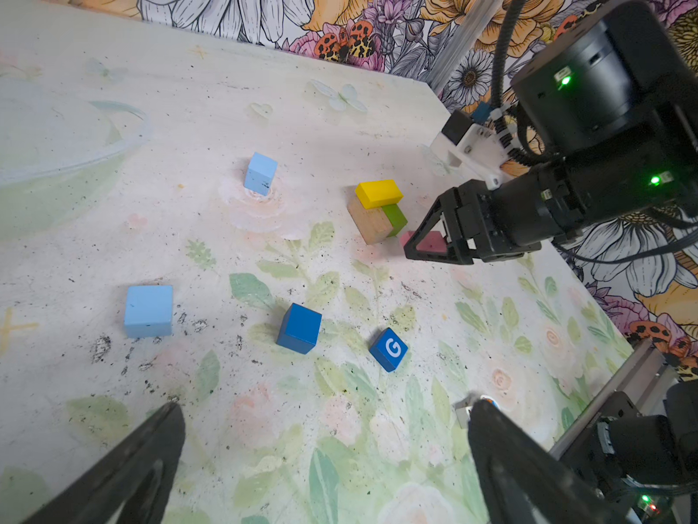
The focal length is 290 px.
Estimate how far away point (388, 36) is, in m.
0.681
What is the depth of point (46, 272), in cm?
23.5
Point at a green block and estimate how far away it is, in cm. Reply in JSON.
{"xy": [398, 221], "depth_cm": 39.3}
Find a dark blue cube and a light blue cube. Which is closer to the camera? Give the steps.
Dark blue cube: pixel (302, 321), depth: about 26.6 cm
Light blue cube: pixel (148, 315), depth: about 22.0 cm
Comparison: 22.0 < 26.6
Closer to the camera: light blue cube
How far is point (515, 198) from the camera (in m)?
0.249
